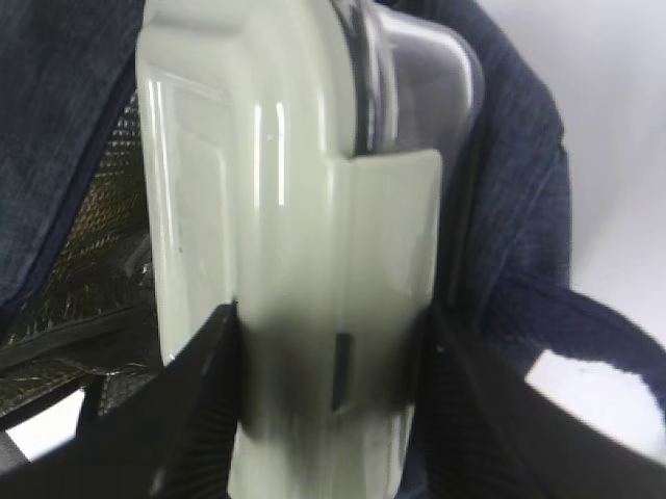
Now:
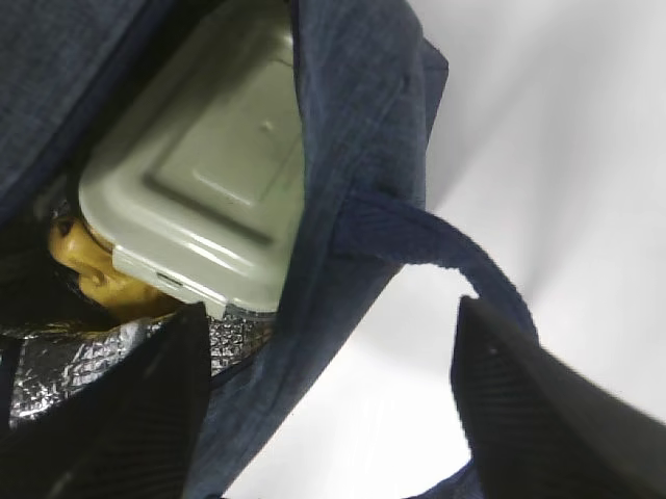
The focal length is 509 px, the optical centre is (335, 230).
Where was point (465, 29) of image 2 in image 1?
[524, 43]
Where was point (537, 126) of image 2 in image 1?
[622, 125]
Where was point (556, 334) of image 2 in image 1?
out of view
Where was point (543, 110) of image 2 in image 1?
[627, 108]
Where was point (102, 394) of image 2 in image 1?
on the gripper
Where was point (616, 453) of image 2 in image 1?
on the gripper
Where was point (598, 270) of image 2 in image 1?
out of view
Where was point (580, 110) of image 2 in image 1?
out of view
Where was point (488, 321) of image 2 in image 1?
on the gripper
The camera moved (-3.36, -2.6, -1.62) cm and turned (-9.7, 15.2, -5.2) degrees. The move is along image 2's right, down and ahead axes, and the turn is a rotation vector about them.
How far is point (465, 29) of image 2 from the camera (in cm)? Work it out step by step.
Match in image 1: (524, 43)
Lens distortion: small
Without the rotation = (524, 43) rotated by (9.7, -15.2, 5.2) degrees = (409, -33)
Disparity in y = -33 - 29 = -62 px
Pixels from centre = -33 - 230 = -263 px
Depth = (focal length * move down - pixels from centre * move ahead) / disparity = (509 * (-2.6) - (-263) * (-1.62)) / (-62) = (-1323.4 - 426.06) / (-62) = -1749.46 / (-62) = 28.2 cm
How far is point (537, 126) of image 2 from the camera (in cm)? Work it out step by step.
Match in image 1: (622, 125)
Lens distortion: small
Without the rotation = (622, 125) rotated by (9.7, -15.2, 5.2) degrees = (483, 67)
Disparity in y = 67 - 126 = -59 px
Pixels from centre = 67 - 230 = -163 px
Depth = (focal length * move down - pixels from centre * move ahead) / disparity = (509 * (-2.6) - (-163) * (-1.62)) / (-59) = (-1323.4 - 264.06) / (-59) = -1587.46 / (-59) = 26.9 cm
